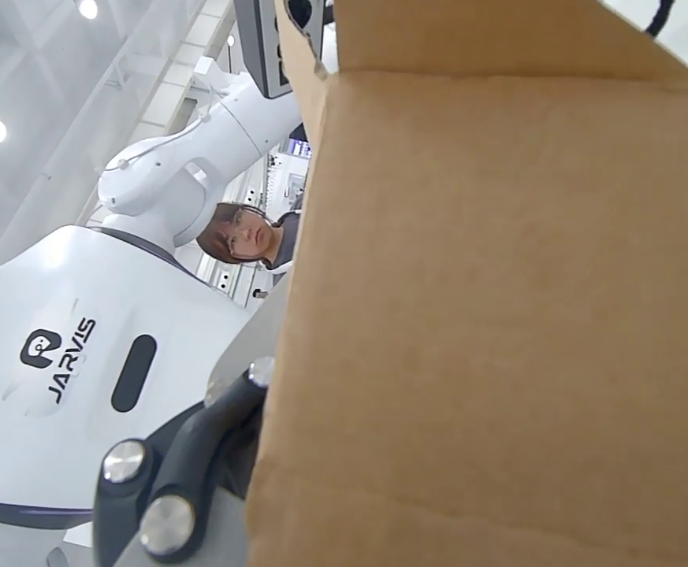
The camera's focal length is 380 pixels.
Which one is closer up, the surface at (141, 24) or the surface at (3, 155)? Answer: The surface at (3, 155).
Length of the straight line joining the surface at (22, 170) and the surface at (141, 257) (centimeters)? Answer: 505 cm.
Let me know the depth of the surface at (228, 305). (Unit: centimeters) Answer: 42 cm.
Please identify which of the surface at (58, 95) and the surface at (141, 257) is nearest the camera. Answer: The surface at (141, 257).
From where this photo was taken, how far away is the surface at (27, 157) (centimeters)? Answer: 389 cm.
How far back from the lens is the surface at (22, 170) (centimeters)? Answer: 387 cm.
